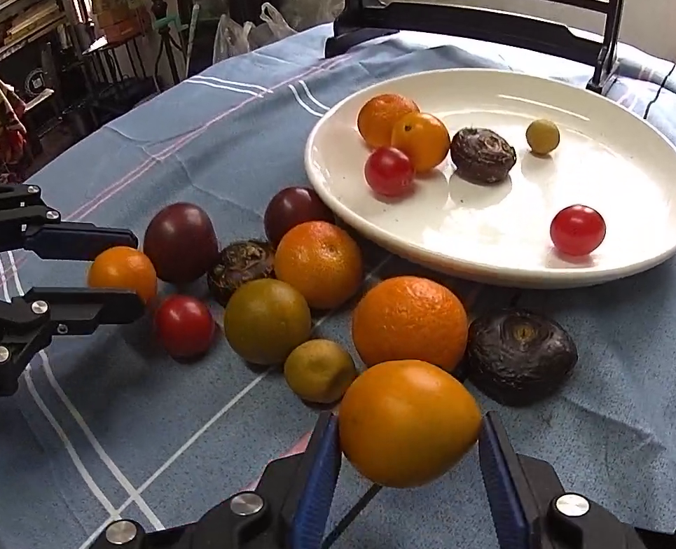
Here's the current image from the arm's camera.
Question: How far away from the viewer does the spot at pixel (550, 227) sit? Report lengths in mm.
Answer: 204mm, roughly.

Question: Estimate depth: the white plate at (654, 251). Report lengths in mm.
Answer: The camera is 163mm from the white plate at (654, 251).

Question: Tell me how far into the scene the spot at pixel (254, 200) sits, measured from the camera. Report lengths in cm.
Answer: Approximately 28.7cm.

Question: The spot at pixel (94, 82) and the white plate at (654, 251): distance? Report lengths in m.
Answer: It's about 4.075m.

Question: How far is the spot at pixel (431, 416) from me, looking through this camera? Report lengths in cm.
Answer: About 10.3cm from the camera.

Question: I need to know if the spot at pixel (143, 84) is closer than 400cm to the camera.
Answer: yes

